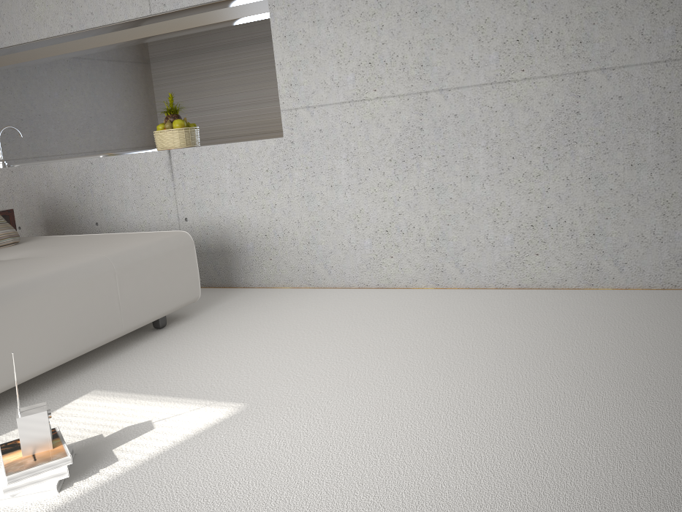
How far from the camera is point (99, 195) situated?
16.2ft

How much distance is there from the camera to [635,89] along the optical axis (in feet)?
10.9

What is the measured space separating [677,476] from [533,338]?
3.85 ft

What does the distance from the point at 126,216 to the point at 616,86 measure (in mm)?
3475

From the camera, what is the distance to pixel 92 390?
2.90 meters

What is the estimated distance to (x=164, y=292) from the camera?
3633 mm

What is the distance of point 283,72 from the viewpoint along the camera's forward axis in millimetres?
4085

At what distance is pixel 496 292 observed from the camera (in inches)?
148

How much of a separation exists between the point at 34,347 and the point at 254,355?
97 centimetres

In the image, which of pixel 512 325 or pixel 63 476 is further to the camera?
pixel 512 325

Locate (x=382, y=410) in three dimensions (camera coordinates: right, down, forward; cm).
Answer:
(15, 55, 239)

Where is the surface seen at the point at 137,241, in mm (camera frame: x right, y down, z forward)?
(-1151, -81, 3637)

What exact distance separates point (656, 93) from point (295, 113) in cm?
209

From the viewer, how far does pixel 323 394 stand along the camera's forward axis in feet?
8.50

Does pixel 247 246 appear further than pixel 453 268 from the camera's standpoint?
Yes

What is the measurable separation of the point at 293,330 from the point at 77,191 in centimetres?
255

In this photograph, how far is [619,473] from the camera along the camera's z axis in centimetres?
185

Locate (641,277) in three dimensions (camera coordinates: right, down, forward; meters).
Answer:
(1.61, 0.11, 3.52)

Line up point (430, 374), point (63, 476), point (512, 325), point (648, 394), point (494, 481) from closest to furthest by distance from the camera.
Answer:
point (494, 481) < point (63, 476) < point (648, 394) < point (430, 374) < point (512, 325)

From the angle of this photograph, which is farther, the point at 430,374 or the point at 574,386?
the point at 430,374

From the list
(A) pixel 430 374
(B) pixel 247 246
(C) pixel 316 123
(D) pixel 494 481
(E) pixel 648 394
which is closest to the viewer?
(D) pixel 494 481

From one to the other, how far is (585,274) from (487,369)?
50.2 inches

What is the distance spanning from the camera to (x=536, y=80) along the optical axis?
349 centimetres
